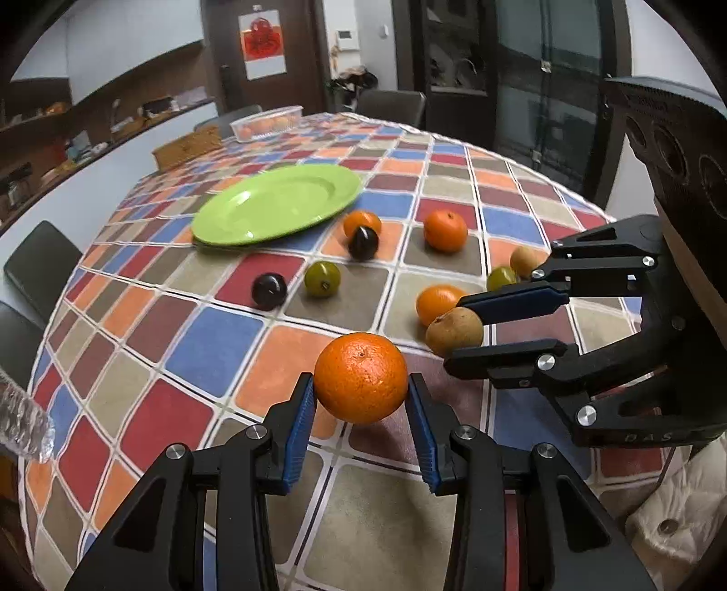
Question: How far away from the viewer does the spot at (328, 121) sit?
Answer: about 0.843 metres

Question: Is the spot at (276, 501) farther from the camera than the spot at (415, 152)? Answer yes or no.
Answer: no

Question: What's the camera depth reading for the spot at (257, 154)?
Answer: about 0.576 metres

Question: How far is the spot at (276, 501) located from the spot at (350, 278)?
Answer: about 0.168 metres

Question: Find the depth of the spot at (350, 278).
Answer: about 0.223 metres

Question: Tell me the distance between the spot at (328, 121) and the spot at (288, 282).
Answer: about 0.902 metres

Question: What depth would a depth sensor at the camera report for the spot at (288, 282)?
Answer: about 0.227 metres

